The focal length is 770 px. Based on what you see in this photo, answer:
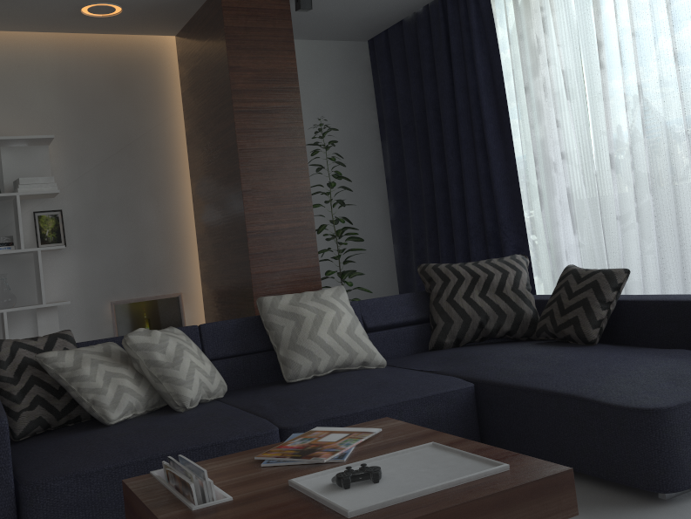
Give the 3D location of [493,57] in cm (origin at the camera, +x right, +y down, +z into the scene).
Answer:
(96, -131, 492)

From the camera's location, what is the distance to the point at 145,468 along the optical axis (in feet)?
8.00

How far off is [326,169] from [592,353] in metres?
3.30

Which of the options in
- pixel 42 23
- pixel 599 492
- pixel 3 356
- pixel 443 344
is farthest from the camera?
pixel 42 23

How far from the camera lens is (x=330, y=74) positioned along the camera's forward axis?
609 centimetres

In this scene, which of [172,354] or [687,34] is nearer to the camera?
[172,354]

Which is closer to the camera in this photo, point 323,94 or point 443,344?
point 443,344

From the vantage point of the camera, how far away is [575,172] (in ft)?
14.8

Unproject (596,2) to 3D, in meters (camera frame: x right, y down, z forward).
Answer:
(1.37, -1.41, 4.12)

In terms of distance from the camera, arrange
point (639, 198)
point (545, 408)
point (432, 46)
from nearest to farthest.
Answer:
1. point (545, 408)
2. point (639, 198)
3. point (432, 46)

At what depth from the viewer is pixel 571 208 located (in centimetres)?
450

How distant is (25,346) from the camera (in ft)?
9.83

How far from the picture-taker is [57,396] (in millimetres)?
2983

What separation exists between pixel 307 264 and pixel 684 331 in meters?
2.31

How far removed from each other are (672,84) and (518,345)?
1573mm

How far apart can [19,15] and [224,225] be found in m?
1.82

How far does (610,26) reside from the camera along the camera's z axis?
13.6 ft

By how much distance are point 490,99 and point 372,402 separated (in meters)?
2.80

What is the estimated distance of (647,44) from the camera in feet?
12.9

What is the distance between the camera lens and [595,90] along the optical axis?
14.0 ft

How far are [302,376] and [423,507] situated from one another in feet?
6.00

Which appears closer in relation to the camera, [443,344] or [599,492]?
[599,492]

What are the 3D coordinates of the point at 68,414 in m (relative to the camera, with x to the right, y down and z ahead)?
(-1.06, 0.59, 3.00)
